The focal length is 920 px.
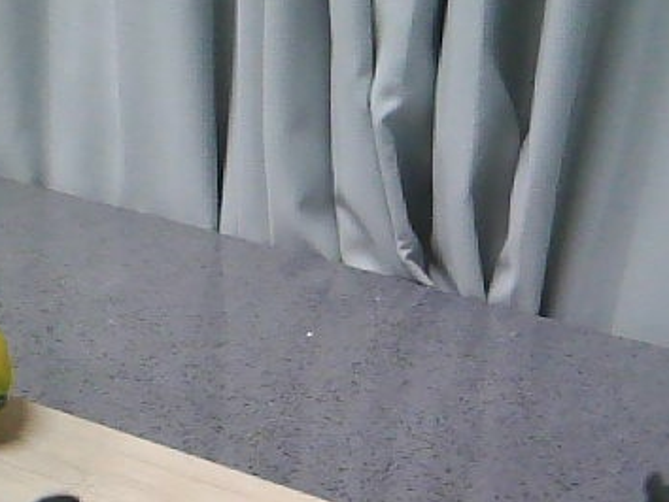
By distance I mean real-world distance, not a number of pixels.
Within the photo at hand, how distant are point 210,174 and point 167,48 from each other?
0.107m

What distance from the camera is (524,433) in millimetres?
518

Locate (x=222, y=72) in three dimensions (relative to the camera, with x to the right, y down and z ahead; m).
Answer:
(-0.092, -0.147, 0.780)

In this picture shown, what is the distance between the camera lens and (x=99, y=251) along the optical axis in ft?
2.403

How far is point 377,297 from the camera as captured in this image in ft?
2.262

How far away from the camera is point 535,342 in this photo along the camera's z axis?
0.635 metres

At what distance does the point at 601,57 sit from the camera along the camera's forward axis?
0.635m

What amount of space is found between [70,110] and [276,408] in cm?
44.5

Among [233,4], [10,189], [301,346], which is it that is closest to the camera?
[301,346]

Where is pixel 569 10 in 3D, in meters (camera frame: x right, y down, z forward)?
(0.153, -0.156, 0.606)

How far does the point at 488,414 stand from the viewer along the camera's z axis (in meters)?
0.536

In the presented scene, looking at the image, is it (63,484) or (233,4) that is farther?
(233,4)

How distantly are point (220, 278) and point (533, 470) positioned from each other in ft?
1.010

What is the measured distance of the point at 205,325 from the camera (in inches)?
24.47

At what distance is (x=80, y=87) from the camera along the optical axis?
2.763 ft

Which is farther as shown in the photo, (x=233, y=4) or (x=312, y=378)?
(x=233, y=4)

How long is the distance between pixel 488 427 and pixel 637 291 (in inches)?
8.33

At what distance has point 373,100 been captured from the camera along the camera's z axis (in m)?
0.671

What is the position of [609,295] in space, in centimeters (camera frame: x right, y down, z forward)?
(20.5, 3.3, 68.1)

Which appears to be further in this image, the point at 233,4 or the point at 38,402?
the point at 233,4

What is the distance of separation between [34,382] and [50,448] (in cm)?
10.6

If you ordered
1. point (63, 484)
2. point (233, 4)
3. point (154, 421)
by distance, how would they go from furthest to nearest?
point (233, 4) > point (154, 421) > point (63, 484)

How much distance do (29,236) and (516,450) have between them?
442 mm
